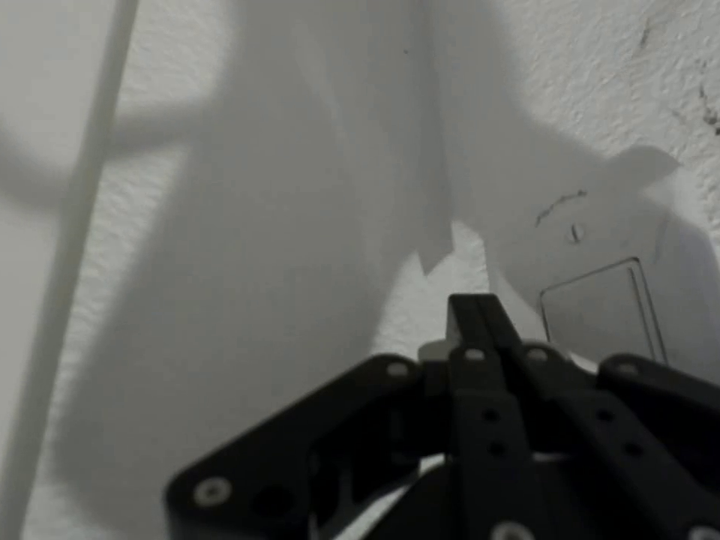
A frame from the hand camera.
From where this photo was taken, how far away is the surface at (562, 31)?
8.4 inches
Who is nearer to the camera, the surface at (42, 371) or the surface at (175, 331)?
the surface at (42, 371)
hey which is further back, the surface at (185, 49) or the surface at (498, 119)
the surface at (498, 119)
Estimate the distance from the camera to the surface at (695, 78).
6.5 inches
